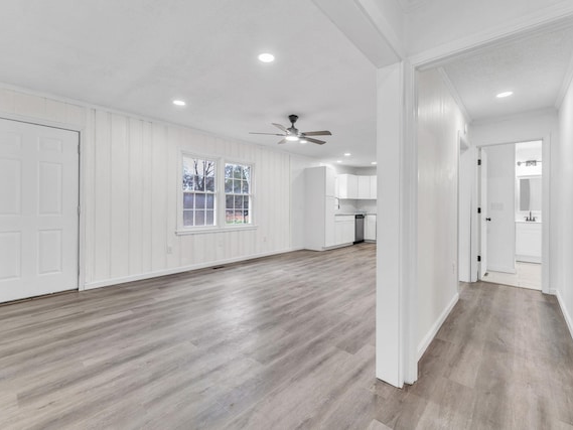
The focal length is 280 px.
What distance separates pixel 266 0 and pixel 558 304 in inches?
172

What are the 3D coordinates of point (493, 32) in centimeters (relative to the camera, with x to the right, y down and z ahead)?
(110, -97, 147)

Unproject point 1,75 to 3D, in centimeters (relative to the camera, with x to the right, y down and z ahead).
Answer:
(-308, -152, 304)

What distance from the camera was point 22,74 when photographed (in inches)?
119

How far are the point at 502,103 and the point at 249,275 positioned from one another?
14.1 feet

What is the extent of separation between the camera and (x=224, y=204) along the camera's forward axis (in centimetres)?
563

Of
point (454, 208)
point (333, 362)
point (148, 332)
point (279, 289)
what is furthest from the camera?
point (279, 289)

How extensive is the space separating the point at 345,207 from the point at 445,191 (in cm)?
694

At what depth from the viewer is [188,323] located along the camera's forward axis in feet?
8.92

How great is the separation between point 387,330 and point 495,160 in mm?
4699

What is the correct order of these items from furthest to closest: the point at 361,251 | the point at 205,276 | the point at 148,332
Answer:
the point at 361,251 > the point at 205,276 > the point at 148,332

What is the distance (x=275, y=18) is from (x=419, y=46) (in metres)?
1.06

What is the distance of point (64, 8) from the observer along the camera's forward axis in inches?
79.8

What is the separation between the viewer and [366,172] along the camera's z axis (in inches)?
395

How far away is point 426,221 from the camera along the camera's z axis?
2.19m

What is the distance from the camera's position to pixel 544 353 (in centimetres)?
215

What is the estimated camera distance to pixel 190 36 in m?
2.32

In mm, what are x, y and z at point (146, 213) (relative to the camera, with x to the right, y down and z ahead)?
(-2243, -17, 4477)

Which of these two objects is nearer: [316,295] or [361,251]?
[316,295]

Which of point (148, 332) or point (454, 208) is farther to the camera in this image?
point (454, 208)

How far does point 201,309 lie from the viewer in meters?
3.09

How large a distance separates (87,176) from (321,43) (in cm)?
353

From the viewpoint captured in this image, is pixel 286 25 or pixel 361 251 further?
pixel 361 251
